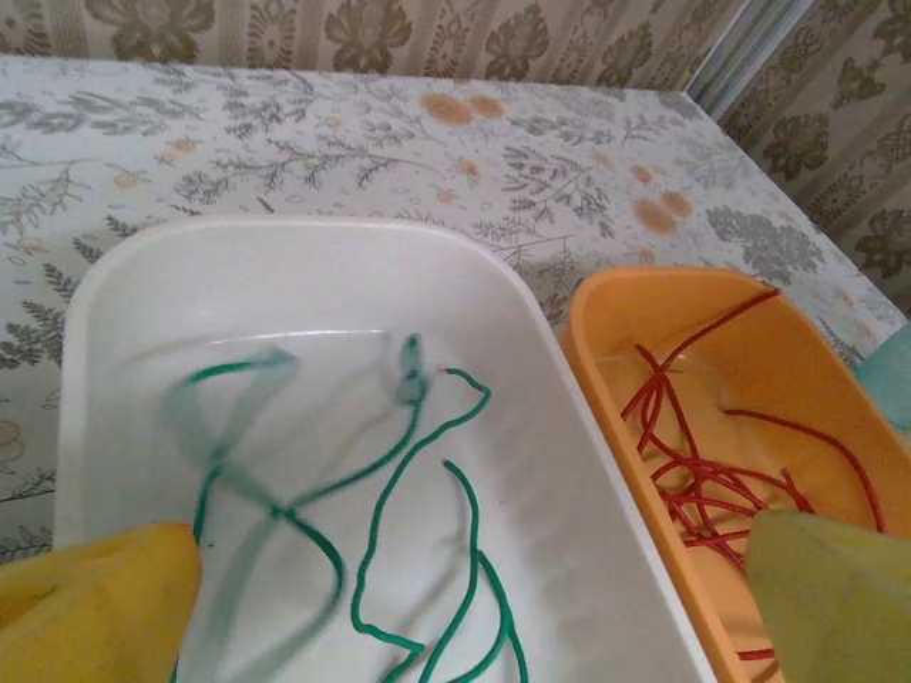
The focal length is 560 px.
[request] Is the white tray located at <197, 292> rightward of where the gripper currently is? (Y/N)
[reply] N.
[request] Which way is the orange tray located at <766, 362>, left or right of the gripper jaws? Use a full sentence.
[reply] Horizontally, the orange tray located at <766, 362> is offset from the gripper to the right.
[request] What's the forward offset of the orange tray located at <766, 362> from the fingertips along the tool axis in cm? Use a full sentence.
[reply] Counting only the direction the gripper points, the orange tray located at <766, 362> is ahead of the jaw tips by 20.9 cm.
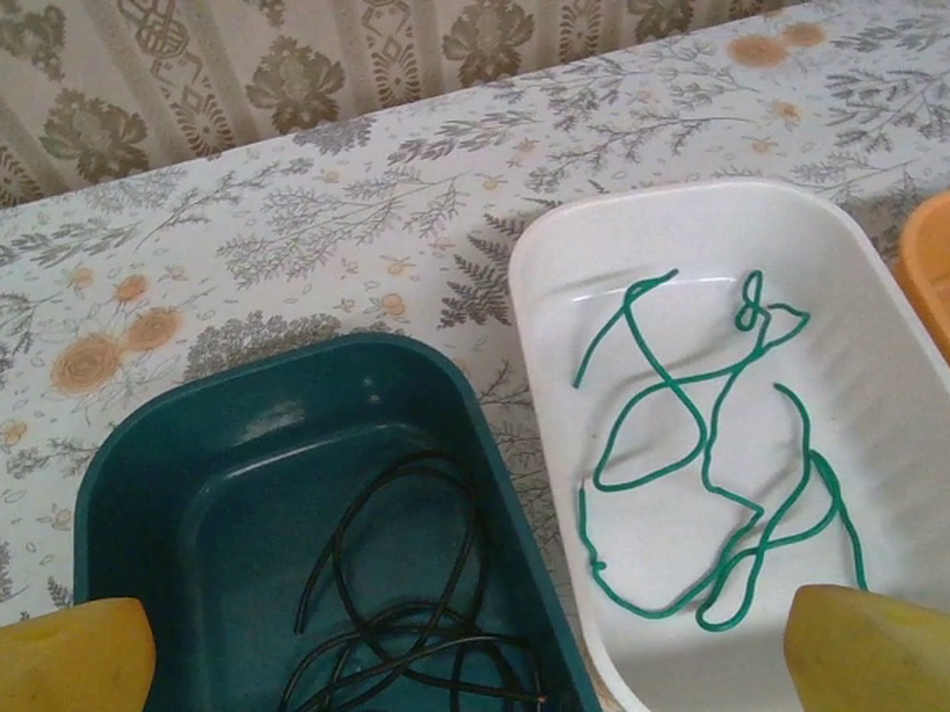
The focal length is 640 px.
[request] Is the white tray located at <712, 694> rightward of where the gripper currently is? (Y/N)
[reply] Y.
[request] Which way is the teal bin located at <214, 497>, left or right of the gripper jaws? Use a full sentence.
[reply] Horizontally, the teal bin is offset from the gripper to the left.
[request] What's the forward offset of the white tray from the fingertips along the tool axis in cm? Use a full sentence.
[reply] Counting only the direction the gripper points, the white tray is ahead of the jaw tips by 10.6 cm.
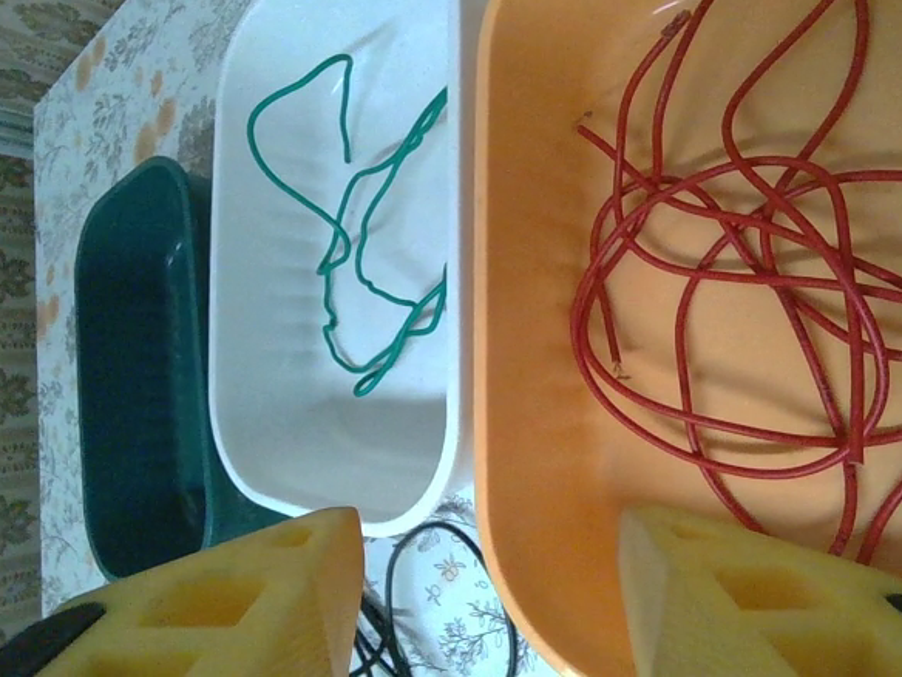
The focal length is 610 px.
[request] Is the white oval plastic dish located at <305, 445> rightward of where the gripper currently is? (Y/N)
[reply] N.
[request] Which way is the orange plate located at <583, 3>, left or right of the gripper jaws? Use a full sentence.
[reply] Horizontally, the orange plate is offset from the gripper to the right.
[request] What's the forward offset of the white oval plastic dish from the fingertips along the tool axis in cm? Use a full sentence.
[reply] Counting only the direction the gripper points, the white oval plastic dish is ahead of the jaw tips by 18.4 cm.
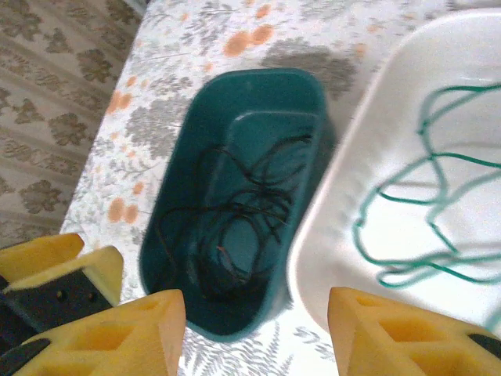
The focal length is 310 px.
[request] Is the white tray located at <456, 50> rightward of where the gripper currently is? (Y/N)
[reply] Y.
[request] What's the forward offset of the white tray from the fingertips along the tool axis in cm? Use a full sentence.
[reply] Counting only the direction the gripper points, the white tray is ahead of the jaw tips by 17.9 cm.
